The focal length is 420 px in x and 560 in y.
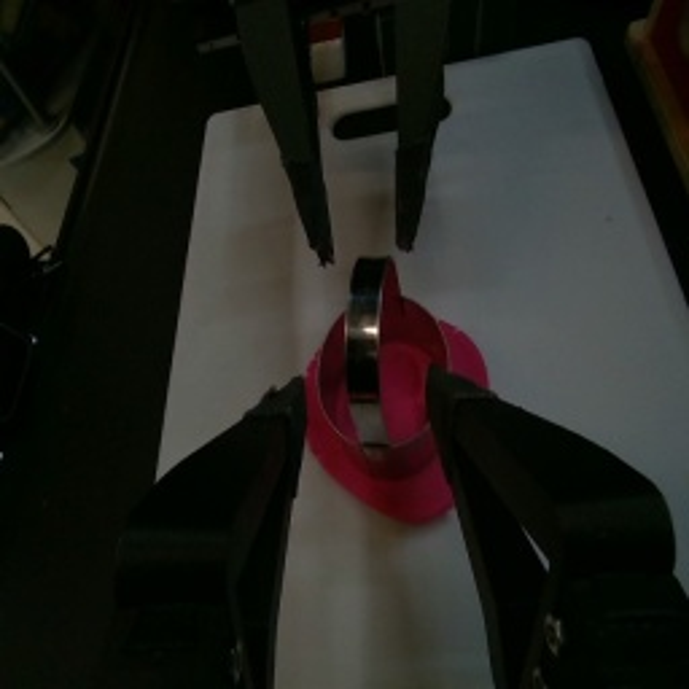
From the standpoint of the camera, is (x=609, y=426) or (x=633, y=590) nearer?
(x=633, y=590)

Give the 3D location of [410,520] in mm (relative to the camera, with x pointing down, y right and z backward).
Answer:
(59, 31, -188)

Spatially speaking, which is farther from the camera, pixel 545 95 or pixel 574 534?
pixel 545 95

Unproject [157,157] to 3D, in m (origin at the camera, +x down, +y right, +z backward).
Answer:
(-0.111, -0.146, -0.330)

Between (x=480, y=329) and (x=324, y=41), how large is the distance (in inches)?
8.01

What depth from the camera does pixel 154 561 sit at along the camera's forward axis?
0.070 m

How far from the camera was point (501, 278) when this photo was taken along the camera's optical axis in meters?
0.233

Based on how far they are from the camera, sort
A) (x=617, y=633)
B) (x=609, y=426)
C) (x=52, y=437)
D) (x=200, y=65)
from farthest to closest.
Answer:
(x=200, y=65) → (x=52, y=437) → (x=609, y=426) → (x=617, y=633)

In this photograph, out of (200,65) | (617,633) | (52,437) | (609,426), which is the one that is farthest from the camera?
(200,65)

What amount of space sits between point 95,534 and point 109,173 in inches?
8.64

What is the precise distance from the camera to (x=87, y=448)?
24.0cm

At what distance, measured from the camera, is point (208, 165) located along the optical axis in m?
0.315

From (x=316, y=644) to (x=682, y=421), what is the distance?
179 millimetres

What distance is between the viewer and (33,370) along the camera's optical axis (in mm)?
270

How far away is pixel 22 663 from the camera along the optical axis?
200 millimetres

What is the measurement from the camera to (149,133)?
345 mm

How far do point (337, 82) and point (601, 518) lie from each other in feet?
1.027

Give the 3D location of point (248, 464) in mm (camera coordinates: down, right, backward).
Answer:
(19, -20, -90)

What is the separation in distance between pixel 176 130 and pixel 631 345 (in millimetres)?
334

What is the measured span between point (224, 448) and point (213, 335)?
0.167 meters

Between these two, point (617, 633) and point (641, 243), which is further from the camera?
point (641, 243)

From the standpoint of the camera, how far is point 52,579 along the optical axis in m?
0.213

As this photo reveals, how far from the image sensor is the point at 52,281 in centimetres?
29.7
